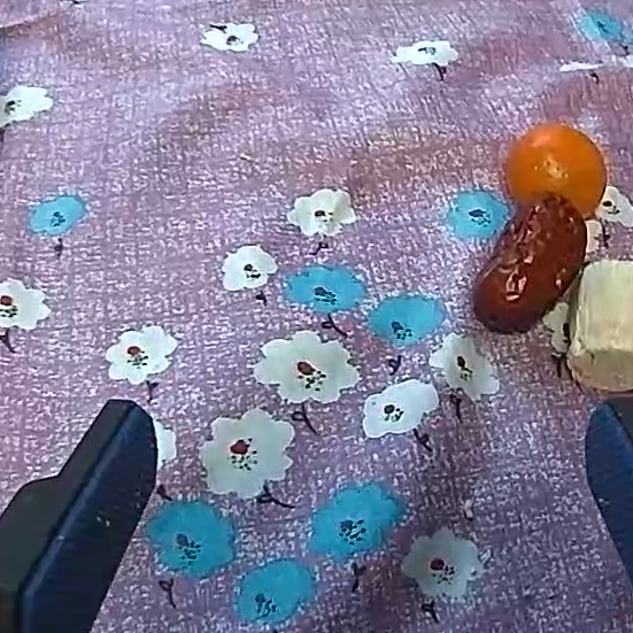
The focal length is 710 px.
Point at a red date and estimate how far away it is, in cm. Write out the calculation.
Location: (534, 260)
Opposite edges: (497, 243), (566, 291)
Apparent span = sqrt((566 - 497)^2 + (291 - 243)^2) = 84 px
Real span ≈ 2.5 cm
Depth = focal length * real span / apparent span = 710 * 2.5 / 84 = 21.1 cm
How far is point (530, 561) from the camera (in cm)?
16.3
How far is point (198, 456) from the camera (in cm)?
17.4
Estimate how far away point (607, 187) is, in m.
0.230
